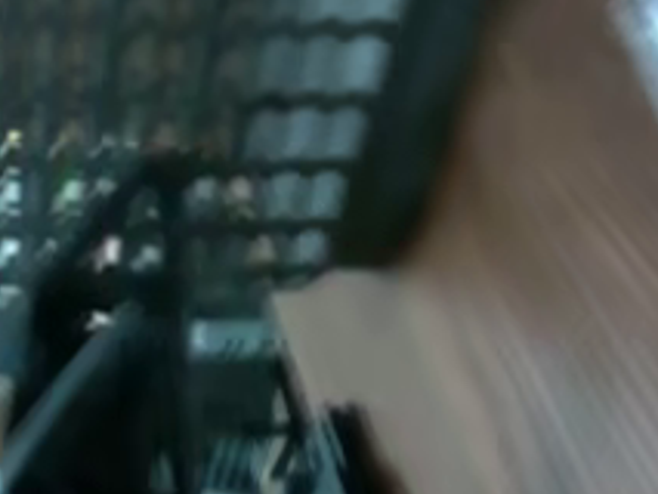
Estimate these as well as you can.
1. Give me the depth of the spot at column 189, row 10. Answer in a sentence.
The range from the camera to the spot at column 189, row 10 is 44.2 cm.
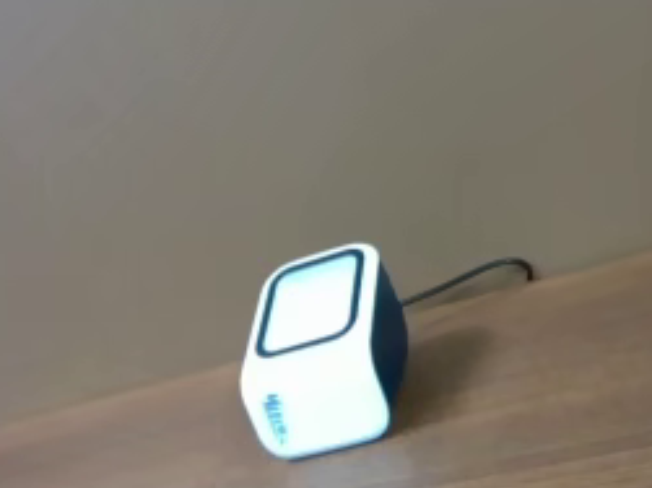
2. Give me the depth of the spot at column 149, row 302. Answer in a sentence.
The range from the camera to the spot at column 149, row 302 is 73.7 cm.
